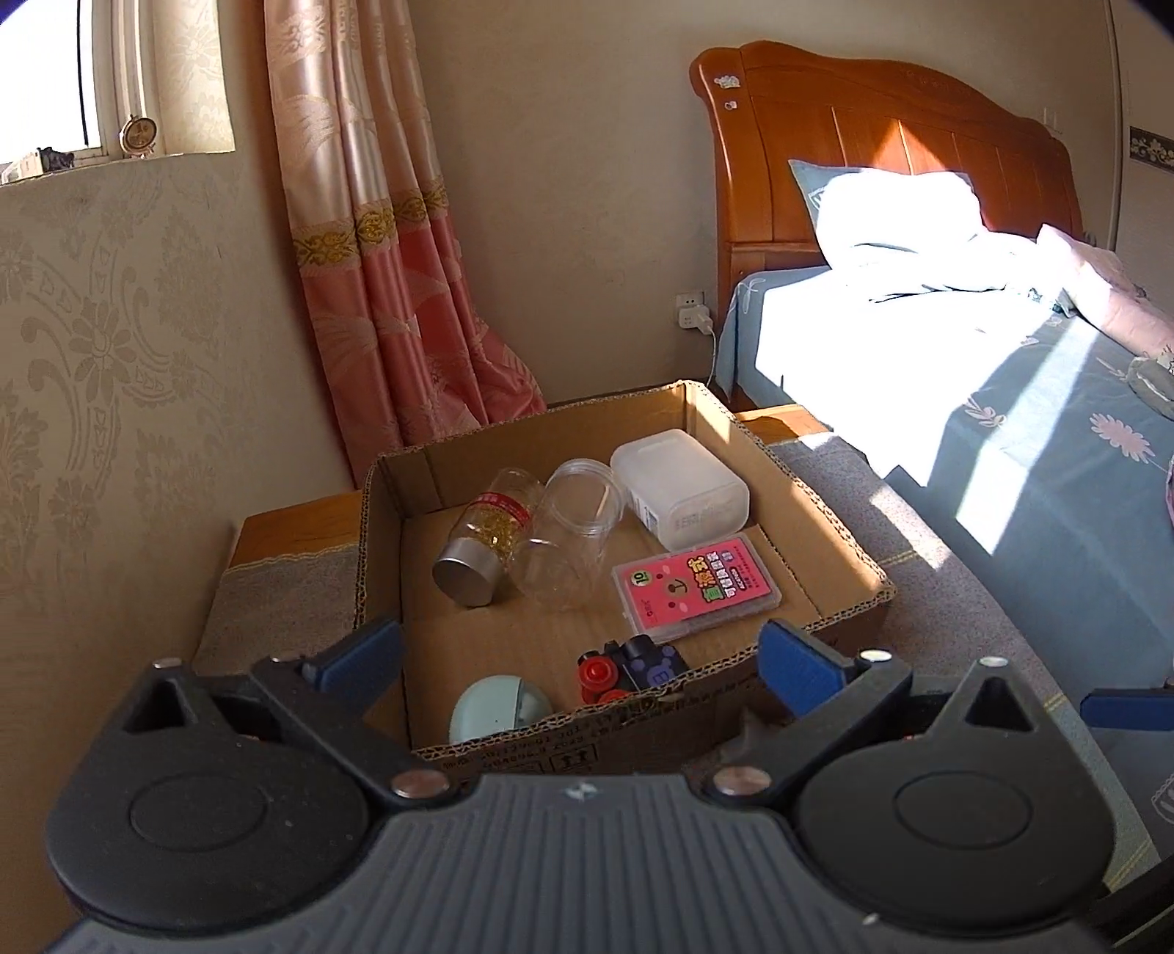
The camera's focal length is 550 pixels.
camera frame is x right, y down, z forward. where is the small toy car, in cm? 2.6, 8.3, 26.1
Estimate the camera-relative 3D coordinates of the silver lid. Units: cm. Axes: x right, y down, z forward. -6.6, 4.8, 31.4
